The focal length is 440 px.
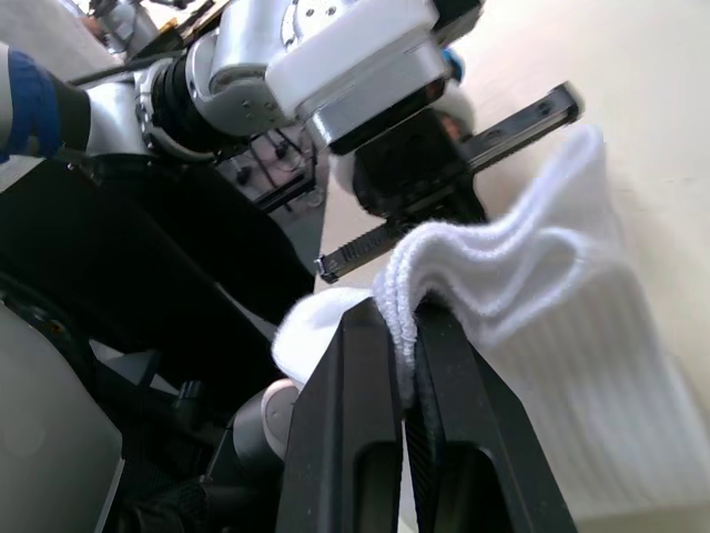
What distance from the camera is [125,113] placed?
0.288m

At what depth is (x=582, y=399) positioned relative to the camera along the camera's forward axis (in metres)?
0.102

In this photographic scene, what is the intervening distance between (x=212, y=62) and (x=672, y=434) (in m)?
0.258

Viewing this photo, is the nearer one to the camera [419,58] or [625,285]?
[625,285]

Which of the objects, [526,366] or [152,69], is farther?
[152,69]

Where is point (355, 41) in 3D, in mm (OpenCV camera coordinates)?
(1, -68, 132)

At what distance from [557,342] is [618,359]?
1.6 cm

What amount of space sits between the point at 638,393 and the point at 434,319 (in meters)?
0.061

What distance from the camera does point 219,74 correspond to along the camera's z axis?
0.750 feet

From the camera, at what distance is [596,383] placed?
100 millimetres

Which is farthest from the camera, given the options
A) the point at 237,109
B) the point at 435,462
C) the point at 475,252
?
the point at 237,109

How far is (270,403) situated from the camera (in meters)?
0.366

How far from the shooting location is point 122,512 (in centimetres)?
25.1

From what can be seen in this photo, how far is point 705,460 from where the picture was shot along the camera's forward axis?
3.75 inches

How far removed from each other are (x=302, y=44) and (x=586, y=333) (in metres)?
0.114

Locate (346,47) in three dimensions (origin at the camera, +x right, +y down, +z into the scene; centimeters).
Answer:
(-0.2, -6.7, 13.2)

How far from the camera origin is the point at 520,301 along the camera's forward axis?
89mm

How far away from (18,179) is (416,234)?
1.956 feet

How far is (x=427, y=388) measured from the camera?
66 millimetres

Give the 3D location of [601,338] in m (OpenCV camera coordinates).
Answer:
(0.056, 0.017, 0.096)

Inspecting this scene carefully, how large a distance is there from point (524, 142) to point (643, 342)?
9.1 centimetres

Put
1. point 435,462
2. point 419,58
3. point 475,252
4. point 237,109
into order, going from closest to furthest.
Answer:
point 435,462 → point 475,252 → point 419,58 → point 237,109

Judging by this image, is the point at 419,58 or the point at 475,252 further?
the point at 419,58
